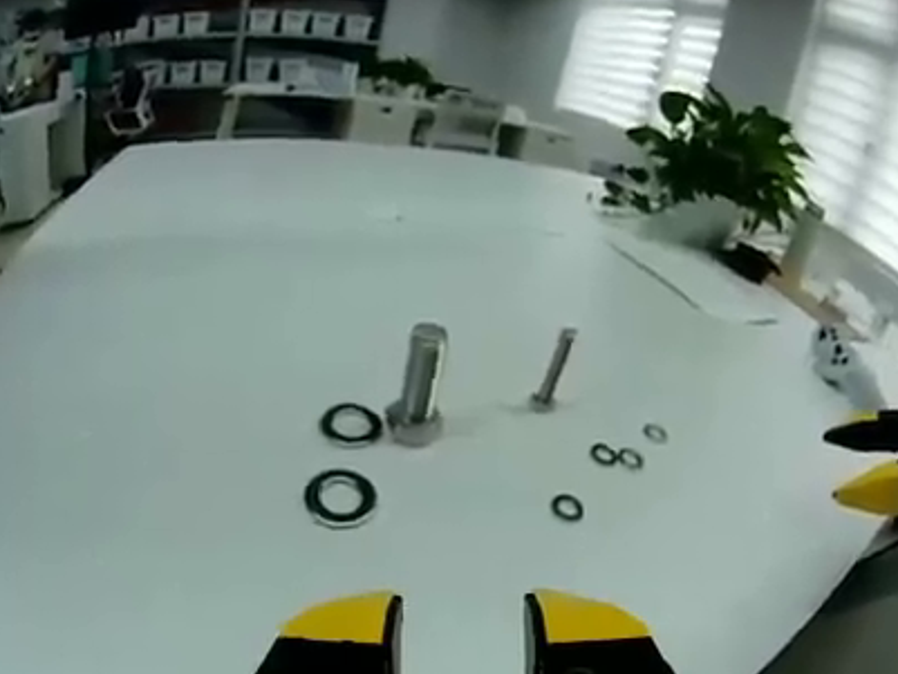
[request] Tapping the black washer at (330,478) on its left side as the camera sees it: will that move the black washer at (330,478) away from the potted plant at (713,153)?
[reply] No.
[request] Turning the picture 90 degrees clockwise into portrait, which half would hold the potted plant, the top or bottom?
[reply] Bottom.
